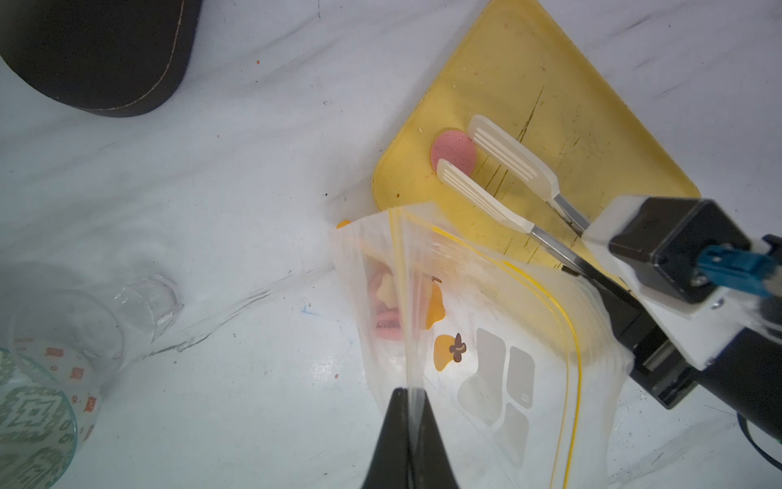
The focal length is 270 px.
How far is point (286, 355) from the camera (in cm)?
26.0
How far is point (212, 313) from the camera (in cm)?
24.5
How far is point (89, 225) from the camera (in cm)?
22.0
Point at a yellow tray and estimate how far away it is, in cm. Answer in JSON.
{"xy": [517, 75], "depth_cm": 25.3}
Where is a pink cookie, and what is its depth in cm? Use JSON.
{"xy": [454, 148], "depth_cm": 25.2}
